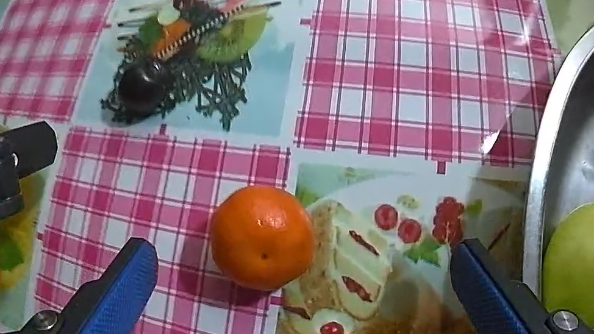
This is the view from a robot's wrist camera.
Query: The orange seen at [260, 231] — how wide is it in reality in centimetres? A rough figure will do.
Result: 4
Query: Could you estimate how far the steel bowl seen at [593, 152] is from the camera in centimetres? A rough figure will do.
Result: 14
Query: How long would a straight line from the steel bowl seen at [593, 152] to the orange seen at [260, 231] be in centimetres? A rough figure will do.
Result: 15
